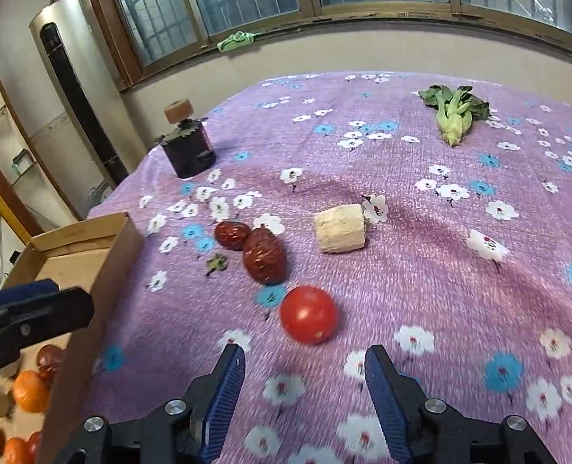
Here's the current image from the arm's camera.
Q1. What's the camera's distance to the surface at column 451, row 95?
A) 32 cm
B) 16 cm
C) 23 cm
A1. A)

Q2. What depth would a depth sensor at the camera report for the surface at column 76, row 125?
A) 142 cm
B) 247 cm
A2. A)

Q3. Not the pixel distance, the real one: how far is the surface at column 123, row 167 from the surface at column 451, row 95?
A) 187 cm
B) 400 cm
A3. A)

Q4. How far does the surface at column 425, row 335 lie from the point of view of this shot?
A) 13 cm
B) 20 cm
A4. A)

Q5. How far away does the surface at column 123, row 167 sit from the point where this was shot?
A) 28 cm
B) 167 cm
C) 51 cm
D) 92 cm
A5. B)

